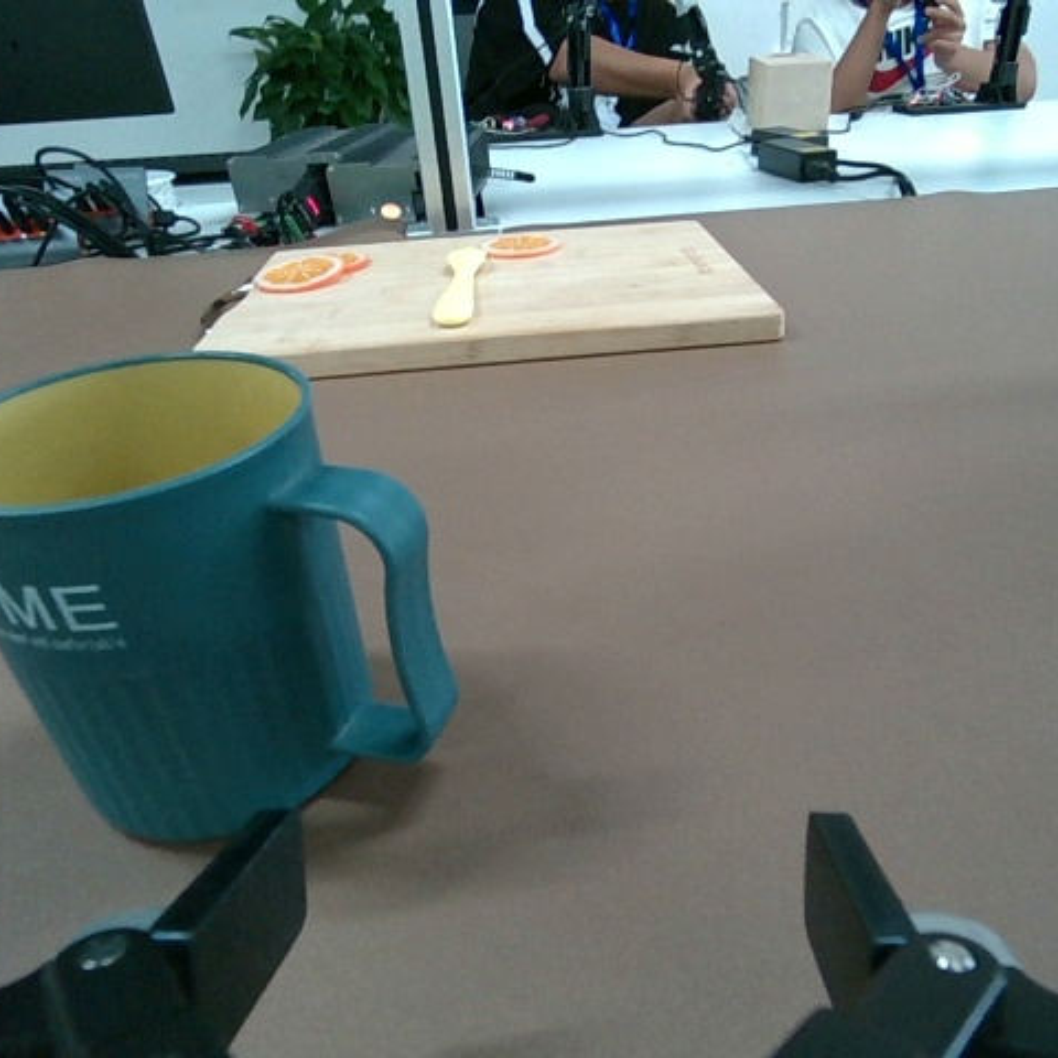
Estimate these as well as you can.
depth of the cup at (133,516) (cm): 16.0
the cup at (133,516) width (cm): 8.9
